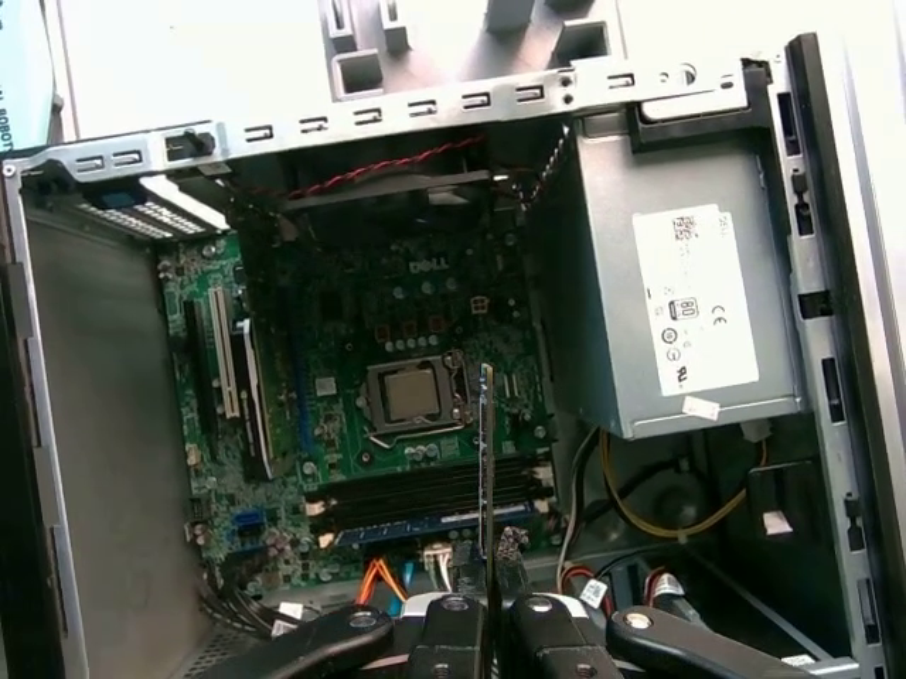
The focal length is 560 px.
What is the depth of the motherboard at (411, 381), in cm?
37.5
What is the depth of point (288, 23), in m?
0.395
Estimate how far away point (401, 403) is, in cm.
37.1
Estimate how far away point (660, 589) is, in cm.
31.8
